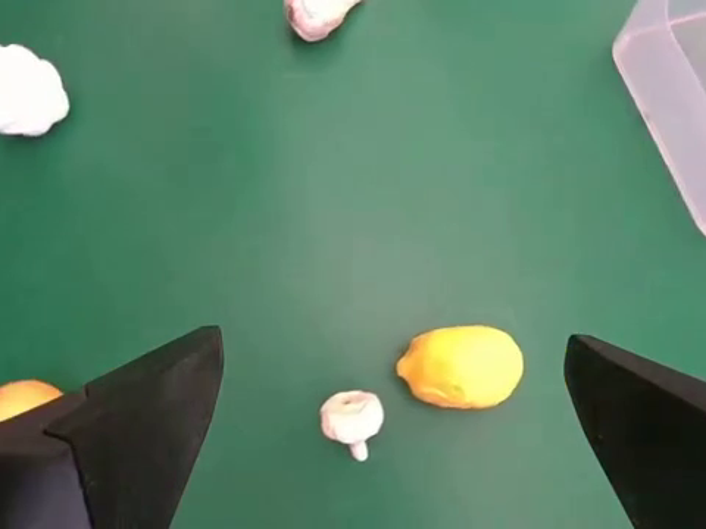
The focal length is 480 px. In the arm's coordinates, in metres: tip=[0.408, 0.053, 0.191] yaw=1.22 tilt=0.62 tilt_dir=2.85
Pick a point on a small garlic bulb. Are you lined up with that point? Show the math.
Small garlic bulb: pixel (350, 410)
Spot straight below the gripper: (384, 380)
Offset right in the picture ≈ -0.020 m
Offset up in the picture ≈ -0.017 m
Picture right, in the arm's axes = (cos(yaw), sin(yaw)) = (cos(1.22), sin(1.22)) = (0.344, 0.939)
Picture up, in the arm's axes = (-sin(yaw), cos(yaw)) = (-0.939, 0.344)
Move = offset right × picture right + offset up × picture up = -0.020 × (0.344, 0.939) + (-0.017) × (-0.939, 0.344) = (0.009, -0.025) m
New position = tip + move = (0.408, 0.053) + (0.009, -0.025) = (0.417, 0.028) m
Distance to move = √(0.009² + (-0.025)²) = 0.027 m
Lined up (within 0.02 m)? 0.027 ≥ 0.02, so no
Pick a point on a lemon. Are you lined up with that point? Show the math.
Lemon: pixel (459, 366)
Spot straight below the gripper: (384, 380)
Offset right in the picture ≈ 0.039 m
Offset up in the picture ≈ 0.006 m
Picture right, in the arm's axes = (cos(yaw), sin(yaw)) = (cos(1.22), sin(1.22)) = (0.344, 0.939)
Picture up, in the arm's axes = (-sin(yaw), cos(yaw)) = (-0.939, 0.344)
Move = offset right × picture right + offset up × picture up = 0.039 × (0.344, 0.939) + 0.006 × (-0.939, 0.344) = (0.008, 0.039) m
New position = tip + move = (0.408, 0.053) + (0.008, 0.039) = (0.416, 0.092) m
Distance to move = √(0.008² + 0.039²) = 0.040 m
Lined up (within 0.02 m)? 0.040 ≥ 0.02, so no
